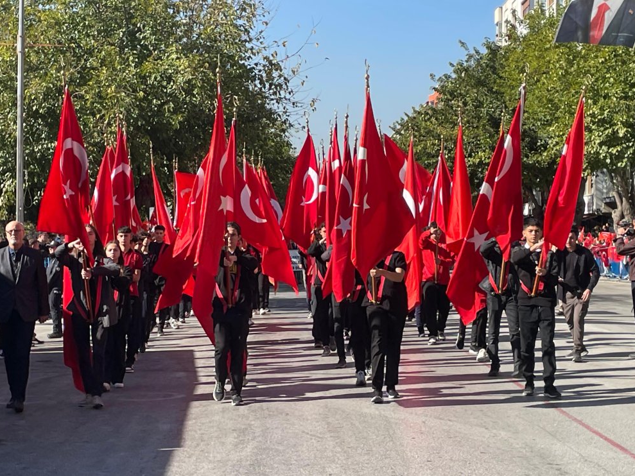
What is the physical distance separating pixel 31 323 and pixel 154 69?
1831 cm

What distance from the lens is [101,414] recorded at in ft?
31.4

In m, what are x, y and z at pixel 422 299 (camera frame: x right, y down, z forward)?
(1.62, 0.96, 15.61)

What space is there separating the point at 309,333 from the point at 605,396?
320 inches

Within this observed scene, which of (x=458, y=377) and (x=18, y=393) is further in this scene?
(x=458, y=377)

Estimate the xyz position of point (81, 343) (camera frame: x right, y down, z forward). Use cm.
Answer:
(-235, 105, 1008)

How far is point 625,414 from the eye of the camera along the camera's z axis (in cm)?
923

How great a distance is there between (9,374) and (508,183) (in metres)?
5.62

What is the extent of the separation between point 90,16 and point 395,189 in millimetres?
20349

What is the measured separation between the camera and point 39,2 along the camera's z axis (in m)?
31.1

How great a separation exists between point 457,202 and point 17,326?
644 centimetres

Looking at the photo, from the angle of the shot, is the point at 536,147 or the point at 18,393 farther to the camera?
the point at 536,147

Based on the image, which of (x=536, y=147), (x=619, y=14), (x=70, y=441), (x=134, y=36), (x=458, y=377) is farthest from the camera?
(x=536, y=147)

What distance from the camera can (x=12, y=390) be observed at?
9783 mm

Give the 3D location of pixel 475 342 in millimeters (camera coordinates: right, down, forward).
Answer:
(2152, 1430, 13779)

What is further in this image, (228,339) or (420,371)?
(420,371)

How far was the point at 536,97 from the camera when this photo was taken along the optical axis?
45.8 meters

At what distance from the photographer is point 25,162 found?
92.5 feet

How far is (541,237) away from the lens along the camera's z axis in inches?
441

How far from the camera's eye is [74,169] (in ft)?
36.4

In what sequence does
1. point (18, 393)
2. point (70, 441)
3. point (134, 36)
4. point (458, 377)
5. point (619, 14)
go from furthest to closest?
point (134, 36), point (619, 14), point (458, 377), point (18, 393), point (70, 441)

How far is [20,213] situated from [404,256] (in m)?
15.2

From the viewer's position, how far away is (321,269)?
1441 cm
